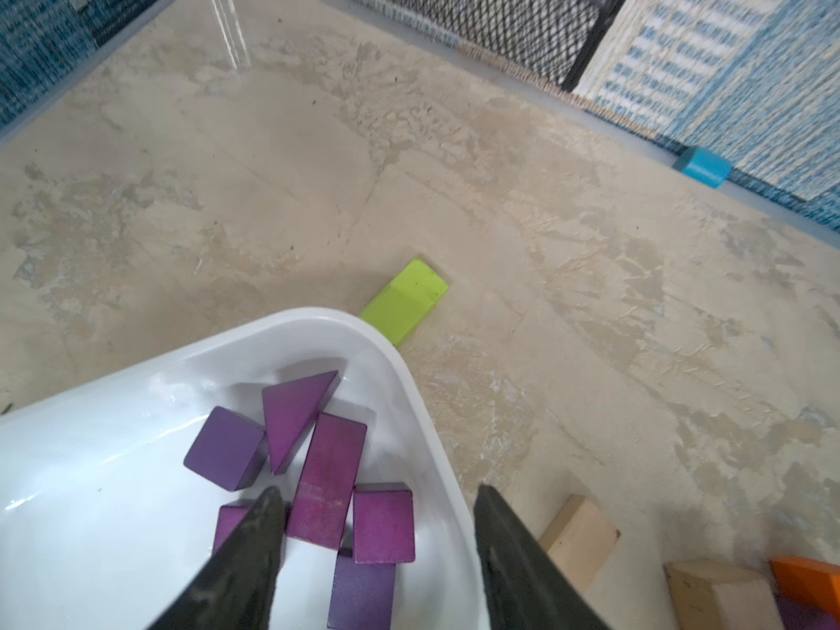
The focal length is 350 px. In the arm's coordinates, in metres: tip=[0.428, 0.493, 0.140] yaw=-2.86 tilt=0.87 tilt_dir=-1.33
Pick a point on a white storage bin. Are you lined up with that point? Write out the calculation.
White storage bin: pixel (307, 319)
Spot straight below the gripper: (372, 497)
Offset right in the picture ~ -0.033 m
Offset up in the picture ~ 0.073 m
Picture right, in the arm's axes = (cos(yaw), sin(yaw)) = (cos(-2.86), sin(-2.86)) = (-0.961, -0.278)
Picture up, in the arm's axes = (-sin(yaw), cos(yaw)) = (0.278, -0.961)
Move = offset right * picture right + offset up * picture up = -0.033 * (-0.961, -0.278) + 0.073 * (0.278, -0.961) = (0.052, -0.061) m
Target = tip + move = (0.428, 0.493) + (0.052, -0.061) = (0.480, 0.432) m
Length of the move = sqrt(0.052**2 + (-0.061)**2) = 0.080 m
Lined up (within 0.02 m)? 0.080 >= 0.02, so no
